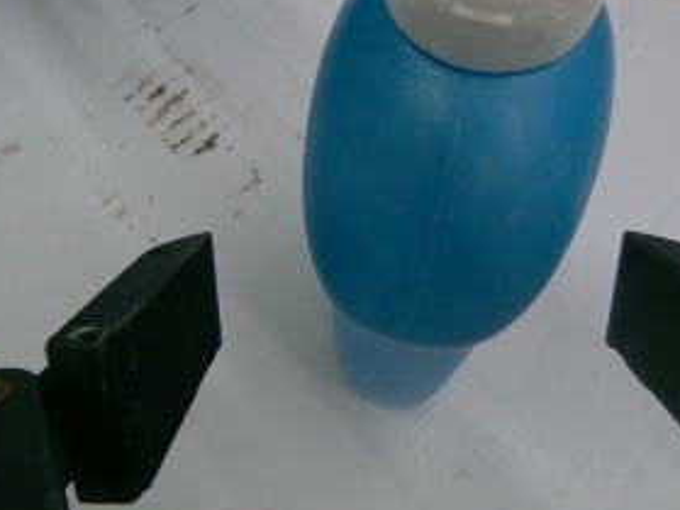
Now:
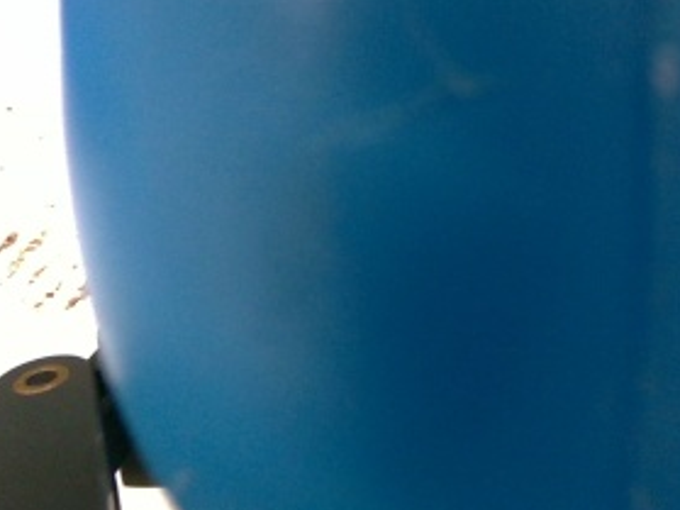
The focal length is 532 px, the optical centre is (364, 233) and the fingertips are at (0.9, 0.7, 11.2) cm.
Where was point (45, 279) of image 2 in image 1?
[181, 128]
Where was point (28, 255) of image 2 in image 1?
[171, 106]
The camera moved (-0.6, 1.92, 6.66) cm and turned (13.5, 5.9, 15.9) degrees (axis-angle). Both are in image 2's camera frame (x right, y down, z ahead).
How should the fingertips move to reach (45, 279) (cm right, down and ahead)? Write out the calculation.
Match in image 1: (181, 128)
Lens distortion: small
With the camera's turn undone = (181, 128) rotated by (-13.5, -5.9, -15.9) degrees = (114, 315)
Disparity in x = 114 − 45 = 69 px
Pixels from centre = 114 − 364 = -250 px
Depth = (focal length × move right − pixels from centre × move ahead) ÷ disparity = (532 × (-0.6) − (-250) × 6.66) ÷ 69 = (-319.2 − (-1665)) ÷ 69 = 1345.8 ÷ 69 = 19.5 cm
Right of the camera ≈ -11.9 cm
Down from the camera ≈ 1.7 cm
Offset = (right, down, depth) − fingertips = (-11.9, 1.7, 19.5) − (0.9, 0.7, 11.2) = (-12.8, 1.0, 8.3) cm
Would the fingertips close on that exact spot? no
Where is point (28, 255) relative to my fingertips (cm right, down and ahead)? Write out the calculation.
Match in image 1: (171, 106)
Lens distortion: small
With the camera's turn undone = (171, 106) rotated by (-13.5, -5.9, -15.9) degrees = (99, 296)
Disparity in x = 99 − 28 = 71 px
Pixels from centre = 99 − 364 = -265 px
Depth = (focal length × move right − pixels from centre × move ahead) ÷ disparity = (532 × (-0.6) − (-265) × 6.66) ÷ 71 = (-319.2 − (-1764.9)) ÷ 71 = 1445.7 ÷ 71 = 20.4 cm
Right of the camera ≈ -13.1 cm
Down from the camera ≈ 0.8 cm
Offset = (right, down, depth) − fingertips = (-13.1, 0.8, 20.4) − (0.9, 0.7, 11.2) = (-14.0, 0.1, 9.2) cm
Would the fingertips close on that exact spot? no
